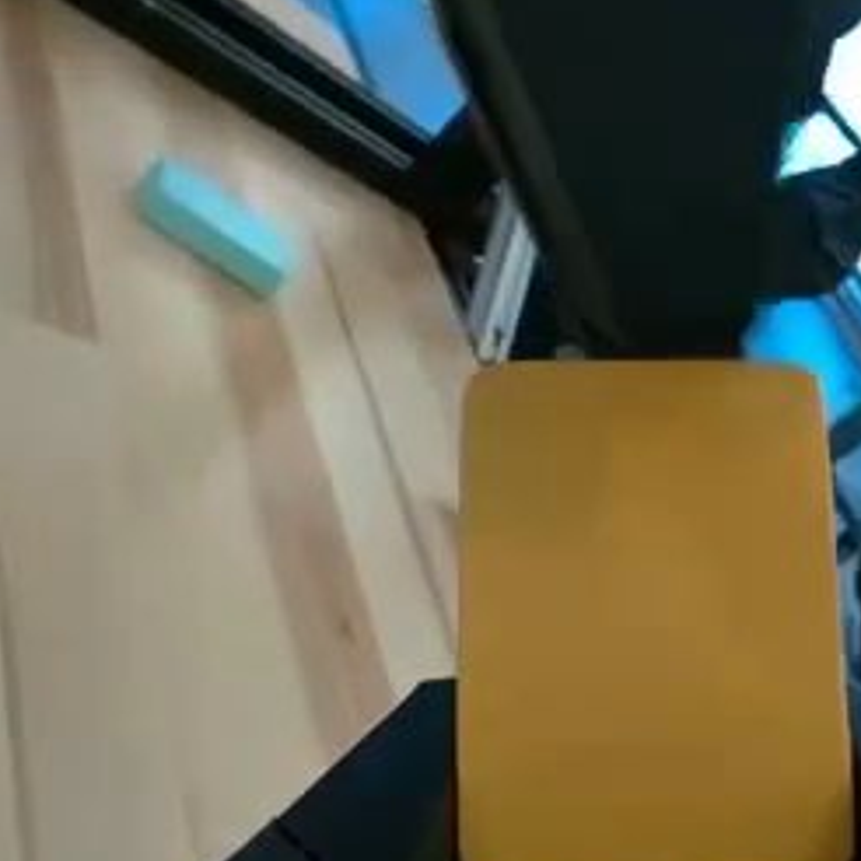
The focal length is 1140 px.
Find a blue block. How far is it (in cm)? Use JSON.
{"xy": [187, 208], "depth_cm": 43.2}
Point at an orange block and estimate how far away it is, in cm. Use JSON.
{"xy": [652, 726], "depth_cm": 9.3}
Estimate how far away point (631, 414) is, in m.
0.096
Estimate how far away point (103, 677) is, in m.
0.288
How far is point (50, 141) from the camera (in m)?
0.415
